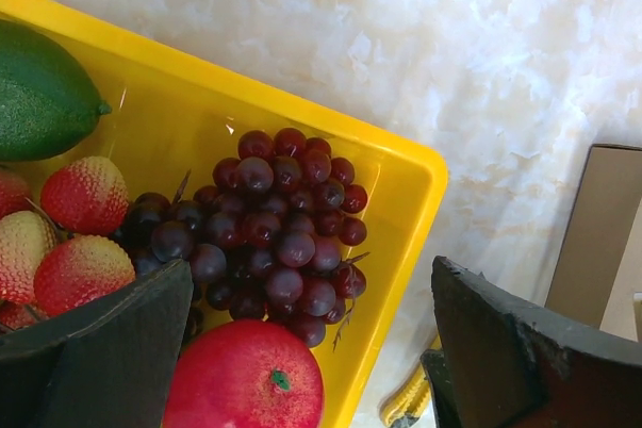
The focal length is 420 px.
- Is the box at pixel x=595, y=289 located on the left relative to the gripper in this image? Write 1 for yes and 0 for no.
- 0
